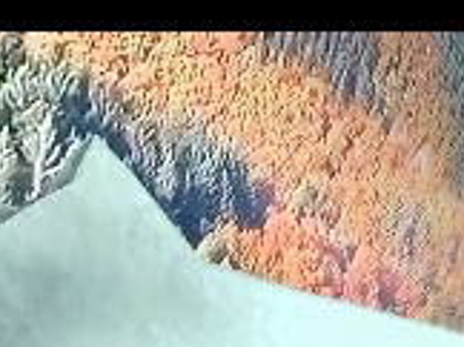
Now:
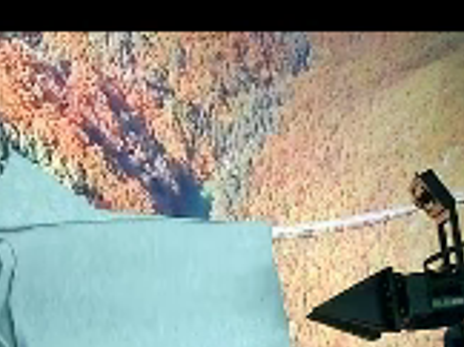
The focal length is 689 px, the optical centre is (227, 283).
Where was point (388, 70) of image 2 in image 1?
out of view
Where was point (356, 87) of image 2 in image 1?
out of view
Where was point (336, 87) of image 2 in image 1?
out of view
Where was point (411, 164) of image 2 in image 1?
out of view
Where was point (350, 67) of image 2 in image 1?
out of view
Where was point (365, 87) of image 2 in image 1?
out of view
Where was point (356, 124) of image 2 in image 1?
out of view
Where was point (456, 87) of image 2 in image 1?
out of view
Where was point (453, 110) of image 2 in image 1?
out of view
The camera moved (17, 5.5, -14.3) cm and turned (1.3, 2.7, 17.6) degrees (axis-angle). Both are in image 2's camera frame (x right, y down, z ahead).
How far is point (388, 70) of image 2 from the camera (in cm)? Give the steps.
Same point in image 1: out of view, so can't triangulate
Depth by eye ~ 91.0 cm
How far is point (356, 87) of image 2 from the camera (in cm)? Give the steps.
Same point in image 1: out of view, so can't triangulate
Depth by eye ~ 85.4 cm
